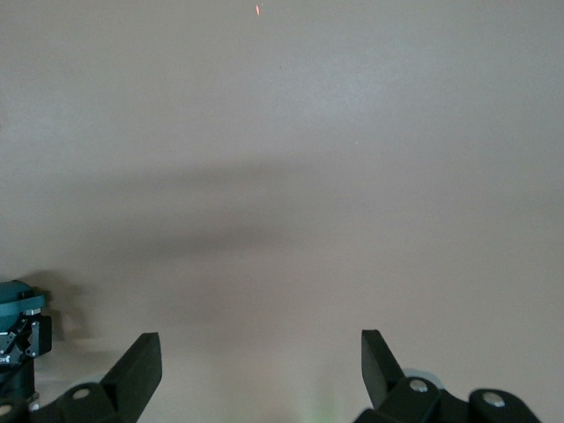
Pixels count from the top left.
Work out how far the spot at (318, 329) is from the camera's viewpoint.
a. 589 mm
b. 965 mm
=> a
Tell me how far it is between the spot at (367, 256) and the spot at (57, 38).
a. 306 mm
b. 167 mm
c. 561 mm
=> c
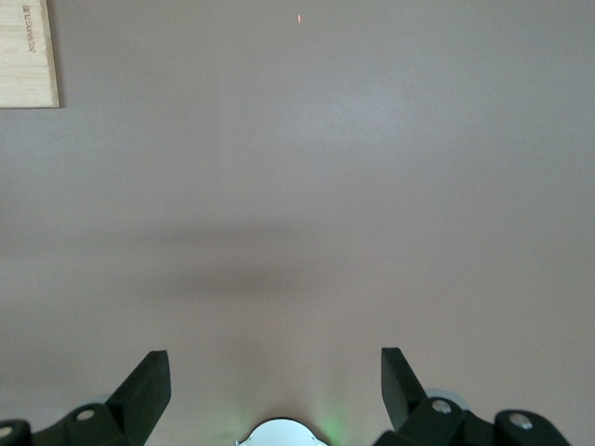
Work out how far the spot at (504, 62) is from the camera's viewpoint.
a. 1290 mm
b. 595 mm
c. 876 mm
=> b
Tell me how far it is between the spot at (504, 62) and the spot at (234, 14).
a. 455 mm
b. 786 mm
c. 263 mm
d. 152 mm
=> a
